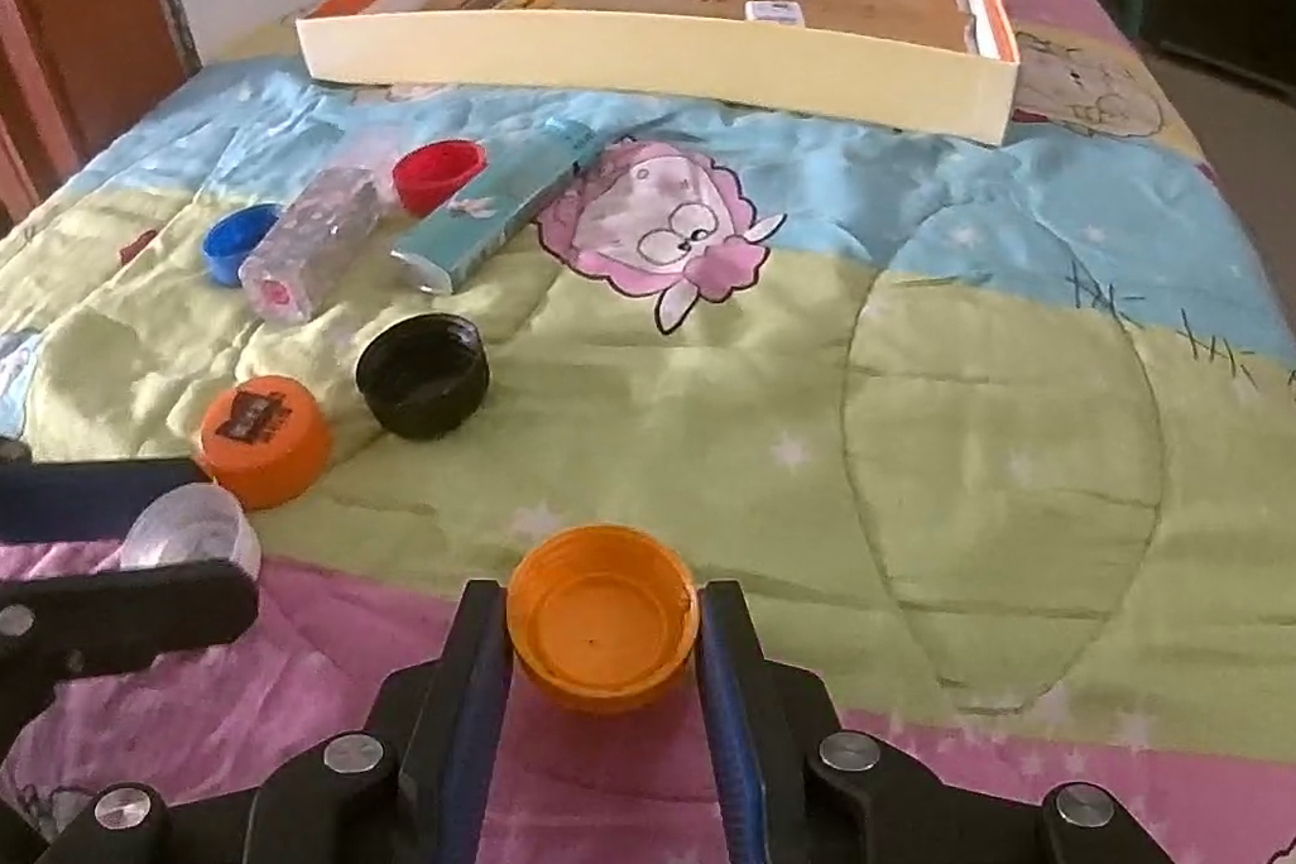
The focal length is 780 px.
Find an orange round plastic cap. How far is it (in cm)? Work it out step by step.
Pixel: (601, 615)
Edges: (603, 524), (603, 713)
Size in the image = 713 - 524 = 189 px
Actual size ≈ 3.0 cm
Depth = focal length × actual size / size in the image = 780 × 3.0 / 189 = 12.4 cm
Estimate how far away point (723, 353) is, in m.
0.185
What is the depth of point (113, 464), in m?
0.146
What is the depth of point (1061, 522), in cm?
14.4
